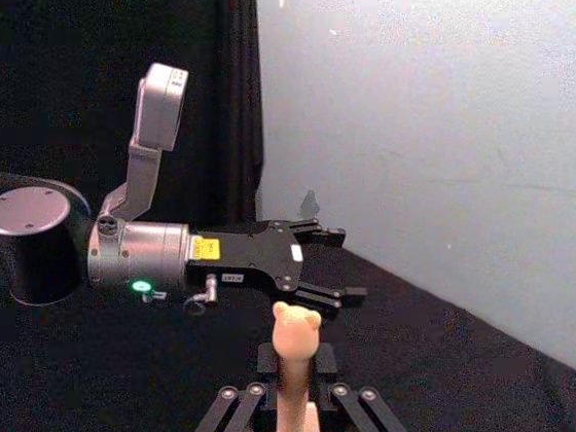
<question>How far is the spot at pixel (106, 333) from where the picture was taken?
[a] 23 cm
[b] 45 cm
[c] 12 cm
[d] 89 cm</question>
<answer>b</answer>
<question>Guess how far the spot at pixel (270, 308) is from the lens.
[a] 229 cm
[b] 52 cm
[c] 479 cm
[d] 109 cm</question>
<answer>b</answer>
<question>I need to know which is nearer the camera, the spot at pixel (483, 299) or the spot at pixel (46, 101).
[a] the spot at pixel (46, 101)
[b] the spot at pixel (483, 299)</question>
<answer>b</answer>
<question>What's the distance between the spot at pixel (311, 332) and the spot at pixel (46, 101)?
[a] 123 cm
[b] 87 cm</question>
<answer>b</answer>
